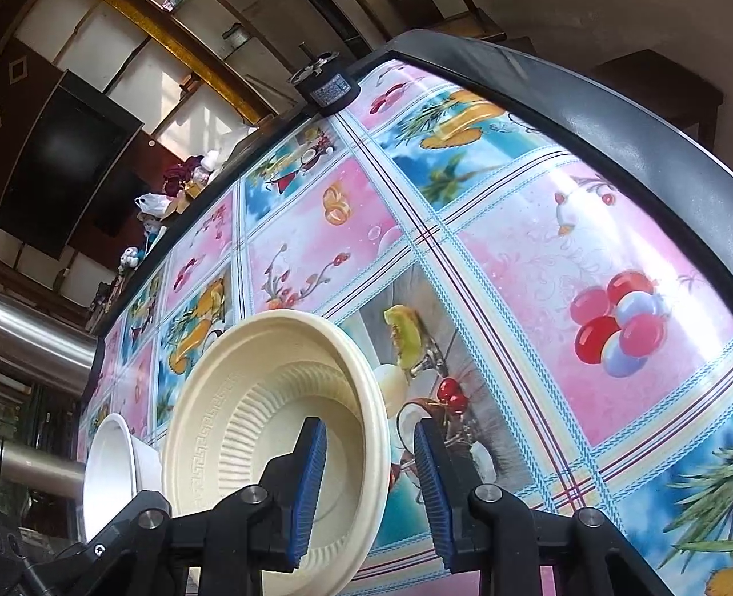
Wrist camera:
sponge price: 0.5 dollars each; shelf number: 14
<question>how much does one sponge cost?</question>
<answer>one sponge costs 0.5 dollars.</answer>
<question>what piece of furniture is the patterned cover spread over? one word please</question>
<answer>table</answer>
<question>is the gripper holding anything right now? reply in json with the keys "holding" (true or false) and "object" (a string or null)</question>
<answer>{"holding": false, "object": null}</answer>
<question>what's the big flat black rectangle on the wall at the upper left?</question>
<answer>a tv screen</answer>
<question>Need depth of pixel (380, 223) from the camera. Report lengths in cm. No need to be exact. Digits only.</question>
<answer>22</answer>
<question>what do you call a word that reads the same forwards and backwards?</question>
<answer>a word that reads the same both ways is called a palindrome.</answer>
